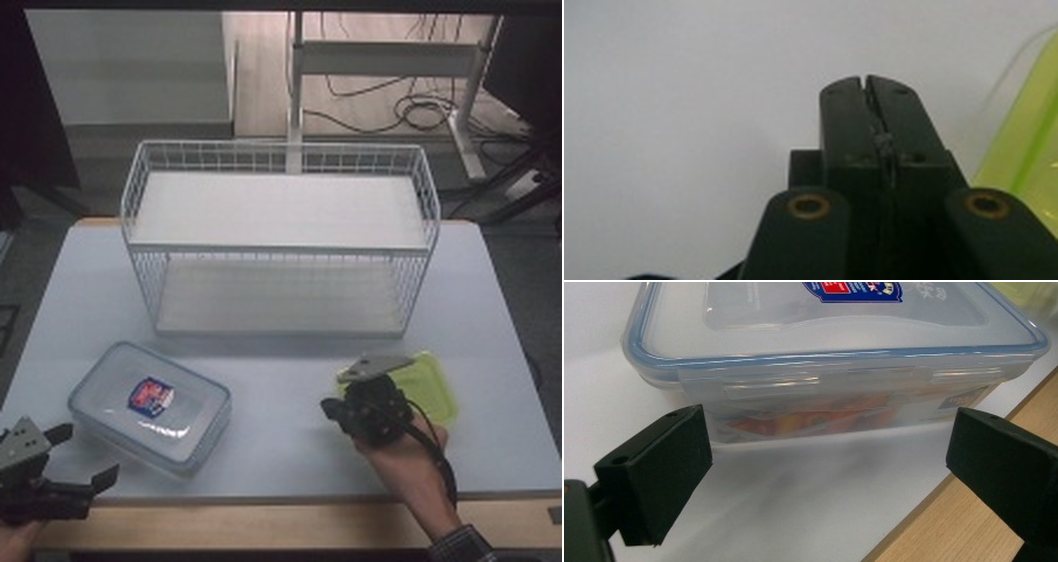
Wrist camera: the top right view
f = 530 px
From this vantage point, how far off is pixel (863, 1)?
Looks like 0.172 meters.
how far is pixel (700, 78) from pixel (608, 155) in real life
approx 0.037 meters
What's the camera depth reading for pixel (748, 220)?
Estimated at 0.152 meters.
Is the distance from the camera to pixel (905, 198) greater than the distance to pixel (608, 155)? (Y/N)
N
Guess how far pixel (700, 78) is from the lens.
The camera is 0.169 meters from pixel (700, 78).
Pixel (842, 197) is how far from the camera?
Its depth is about 0.075 meters.
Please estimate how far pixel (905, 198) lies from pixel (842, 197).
Straight line: 0.010 meters.
